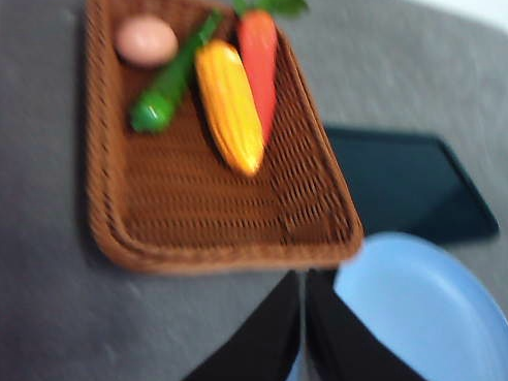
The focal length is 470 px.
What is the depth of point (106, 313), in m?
0.305
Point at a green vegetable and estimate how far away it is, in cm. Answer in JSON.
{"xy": [169, 90], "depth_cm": 39.5}
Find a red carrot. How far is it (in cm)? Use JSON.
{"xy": [259, 50], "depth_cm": 45.0}
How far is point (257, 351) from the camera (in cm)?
8.2
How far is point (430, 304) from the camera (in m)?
0.442
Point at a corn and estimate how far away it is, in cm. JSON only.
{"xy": [230, 106], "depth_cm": 39.9}
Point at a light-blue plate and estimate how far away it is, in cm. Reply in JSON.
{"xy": [435, 318], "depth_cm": 43.4}
